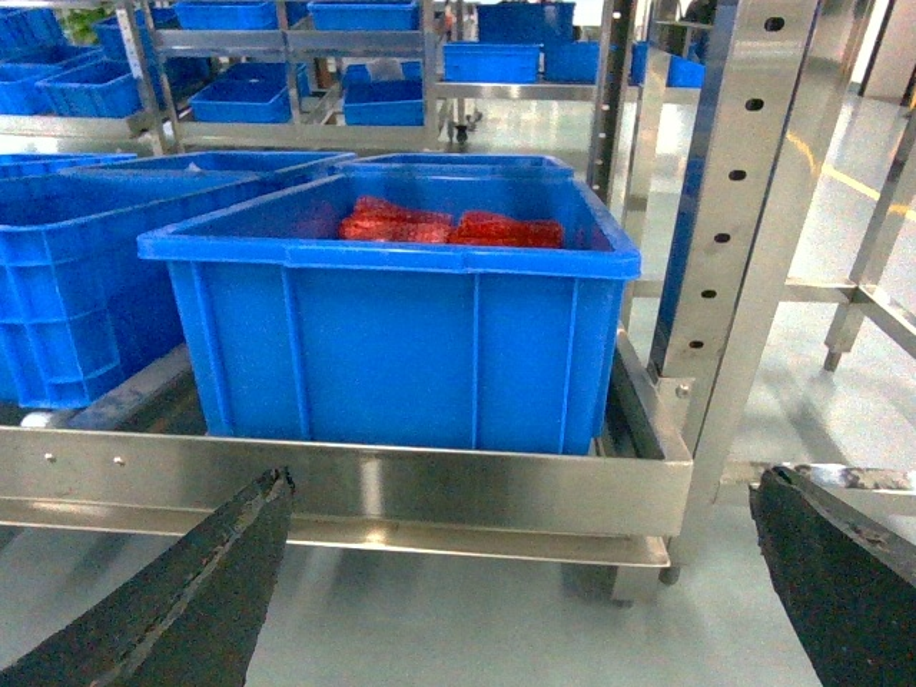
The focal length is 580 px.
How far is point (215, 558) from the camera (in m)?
0.075
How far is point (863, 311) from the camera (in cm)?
109.7
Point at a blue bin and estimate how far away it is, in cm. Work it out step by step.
Position in the image: (452, 347)
Opposite edges: (178, 303), (618, 318)
Apparent size = √((618 − 178)² + (318 − 303)²) = 440 px
Actual size ≈ 32.0 cm
Depth = focal length × actual size ÷ apparent size = 580 × 32.0 ÷ 440 = 42.2 cm
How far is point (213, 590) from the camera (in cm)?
7.4
